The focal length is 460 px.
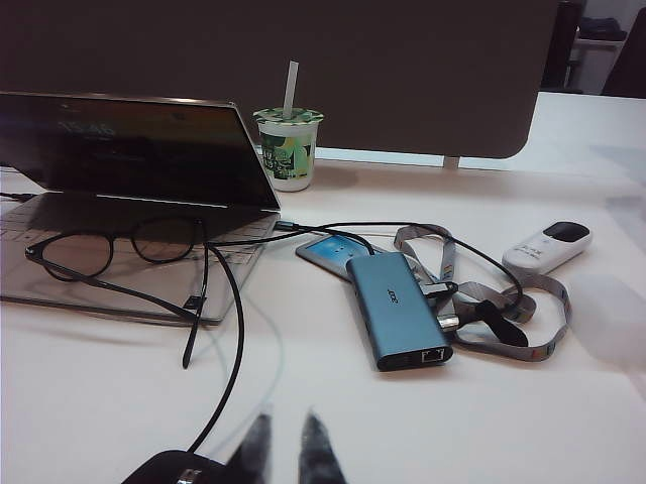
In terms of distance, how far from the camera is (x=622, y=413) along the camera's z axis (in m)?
0.301

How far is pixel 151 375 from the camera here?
0.318m

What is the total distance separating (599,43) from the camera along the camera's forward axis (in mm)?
3740

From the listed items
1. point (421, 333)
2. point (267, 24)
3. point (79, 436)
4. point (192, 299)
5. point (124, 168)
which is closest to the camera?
point (79, 436)

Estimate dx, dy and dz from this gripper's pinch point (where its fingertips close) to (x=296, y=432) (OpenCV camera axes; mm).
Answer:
(-11, 80, 185)

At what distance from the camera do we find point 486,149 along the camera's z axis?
695mm

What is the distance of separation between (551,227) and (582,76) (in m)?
4.126

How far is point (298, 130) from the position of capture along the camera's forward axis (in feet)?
1.861

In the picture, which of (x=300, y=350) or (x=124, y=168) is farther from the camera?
(x=124, y=168)

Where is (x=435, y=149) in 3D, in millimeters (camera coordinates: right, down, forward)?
(163, -139, 703)

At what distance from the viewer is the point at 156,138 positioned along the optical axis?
16.38 inches

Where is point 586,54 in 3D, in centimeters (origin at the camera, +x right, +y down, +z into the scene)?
(213.9, -154.0, 381.6)

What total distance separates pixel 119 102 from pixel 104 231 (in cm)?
16.5

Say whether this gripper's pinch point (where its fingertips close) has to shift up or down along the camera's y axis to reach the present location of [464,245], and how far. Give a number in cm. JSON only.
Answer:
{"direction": "up", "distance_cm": 3.2}

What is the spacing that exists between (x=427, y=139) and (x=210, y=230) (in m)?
0.370

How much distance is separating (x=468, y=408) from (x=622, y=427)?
96 millimetres

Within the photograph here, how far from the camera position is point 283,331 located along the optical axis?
364 millimetres

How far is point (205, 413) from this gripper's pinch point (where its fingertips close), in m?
0.220

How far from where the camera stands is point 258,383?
0.314 metres

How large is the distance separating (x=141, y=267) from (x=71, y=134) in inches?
5.47

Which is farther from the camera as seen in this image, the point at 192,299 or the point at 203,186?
the point at 203,186

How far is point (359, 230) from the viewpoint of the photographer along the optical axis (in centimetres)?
52.3

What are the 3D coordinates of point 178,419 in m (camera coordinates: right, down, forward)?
(-0.094, 0.112, 0.287)

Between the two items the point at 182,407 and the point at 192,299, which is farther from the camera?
the point at 192,299

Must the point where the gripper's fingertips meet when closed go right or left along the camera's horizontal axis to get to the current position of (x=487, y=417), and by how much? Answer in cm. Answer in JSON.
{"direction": "right", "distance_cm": 11.0}

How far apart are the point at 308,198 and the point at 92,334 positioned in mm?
319

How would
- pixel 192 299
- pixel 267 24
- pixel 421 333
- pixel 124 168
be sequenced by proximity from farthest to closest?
1. pixel 267 24
2. pixel 124 168
3. pixel 192 299
4. pixel 421 333
